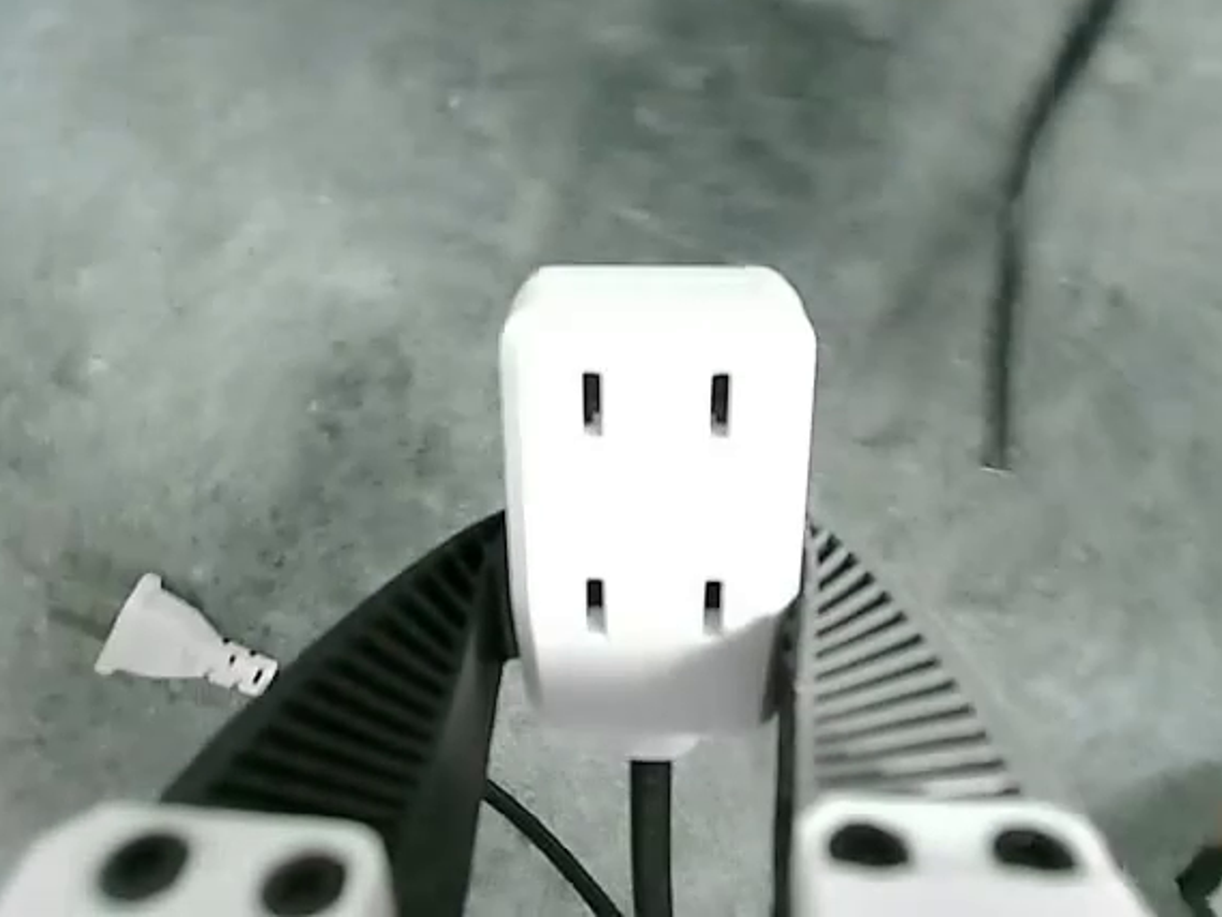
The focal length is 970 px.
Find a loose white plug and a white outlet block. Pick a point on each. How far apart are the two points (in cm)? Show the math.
Loose white plug: at (179, 645), depth ≈ 24.4 cm
White outlet block: at (658, 497), depth ≈ 10.3 cm
Gap in the image plane ≈ 12.3 cm
Depth gap = 24.4 - 10.3 = 14.1 cm
Straight-line distance = √(gap in the image plane² + depth gap²) = √(12.3² + 14.1²) = 18.7 cm
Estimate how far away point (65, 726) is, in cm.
26.0
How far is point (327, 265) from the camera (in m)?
0.20
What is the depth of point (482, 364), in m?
0.21
